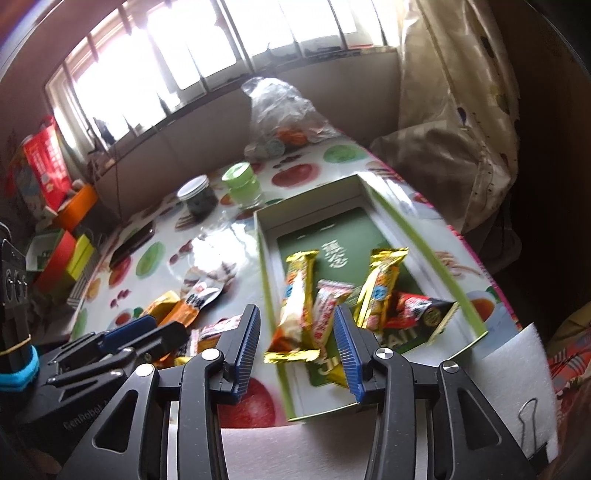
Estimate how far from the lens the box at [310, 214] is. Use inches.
12.0 inches or so.
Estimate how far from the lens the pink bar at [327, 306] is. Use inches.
7.2 inches or so.
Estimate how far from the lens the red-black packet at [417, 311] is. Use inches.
5.8 inches or so.
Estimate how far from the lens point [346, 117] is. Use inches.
22.5 inches or so.
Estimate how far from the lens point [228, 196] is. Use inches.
17.4 inches or so.
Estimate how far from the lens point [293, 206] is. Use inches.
11.5 inches or so.
